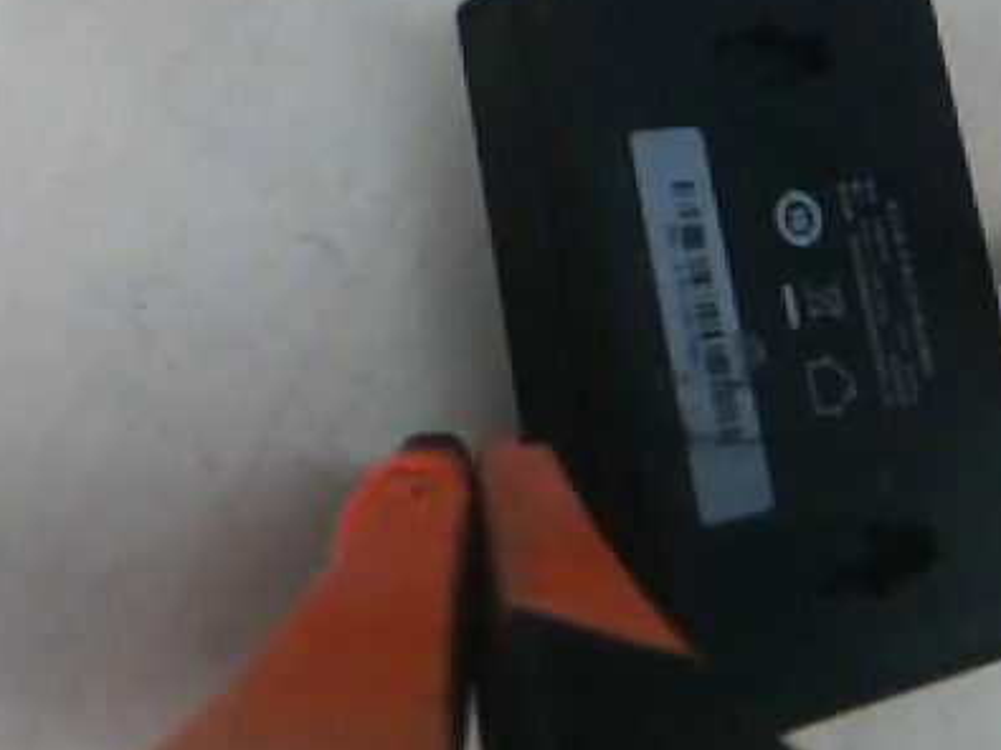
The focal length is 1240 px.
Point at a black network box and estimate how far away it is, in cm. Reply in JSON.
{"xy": [756, 330], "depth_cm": 13.0}
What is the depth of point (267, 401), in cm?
13.3
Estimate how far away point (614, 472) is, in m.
0.126
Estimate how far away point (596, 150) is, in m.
0.127
